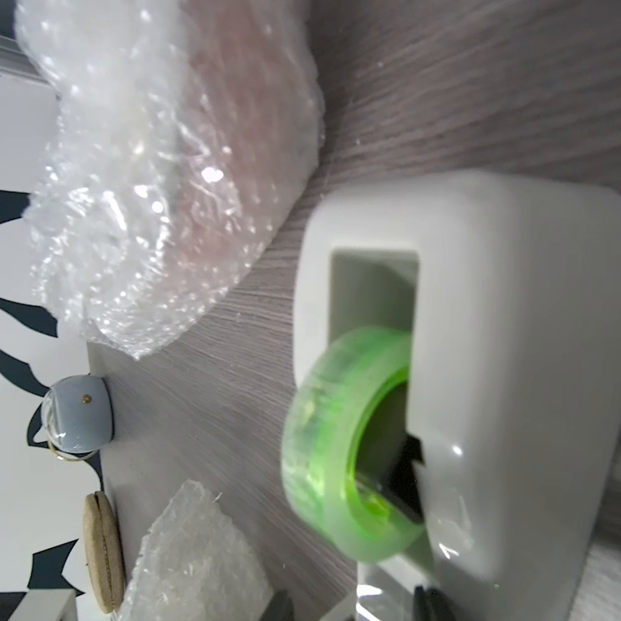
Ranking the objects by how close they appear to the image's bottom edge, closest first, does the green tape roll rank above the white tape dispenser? yes
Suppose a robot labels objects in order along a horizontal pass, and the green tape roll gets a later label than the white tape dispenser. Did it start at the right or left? right
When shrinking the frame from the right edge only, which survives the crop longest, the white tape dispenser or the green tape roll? the green tape roll
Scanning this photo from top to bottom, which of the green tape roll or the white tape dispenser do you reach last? the green tape roll
